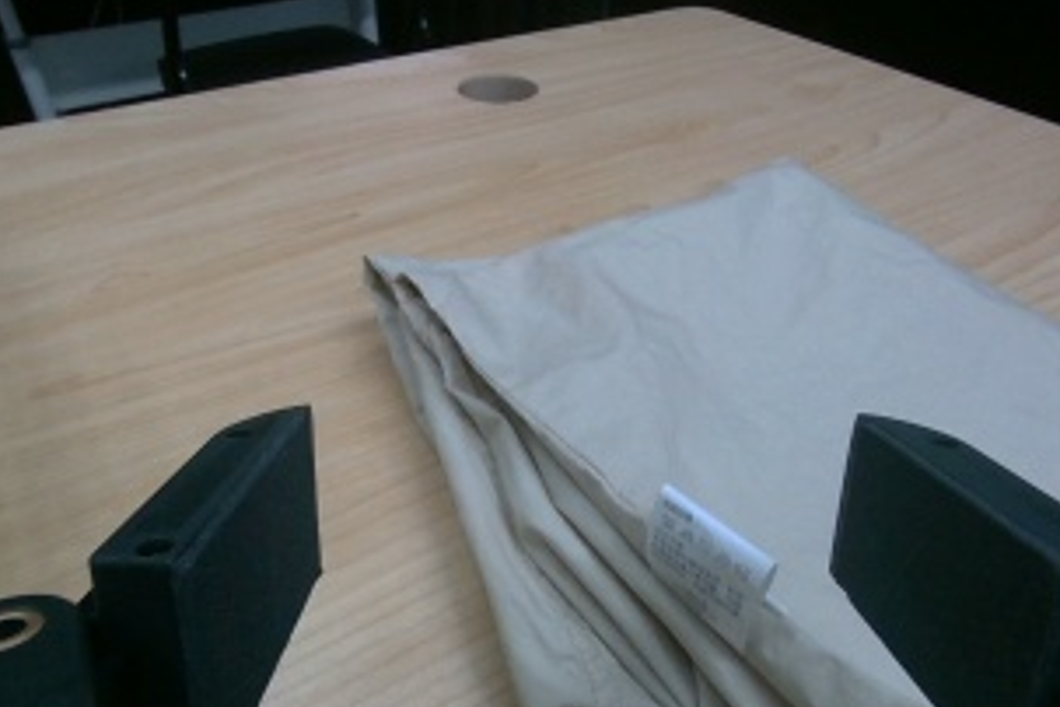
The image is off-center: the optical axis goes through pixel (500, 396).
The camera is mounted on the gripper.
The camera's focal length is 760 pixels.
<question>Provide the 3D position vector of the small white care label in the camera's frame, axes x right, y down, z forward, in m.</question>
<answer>(0.039, 0.031, 0.143)</answer>
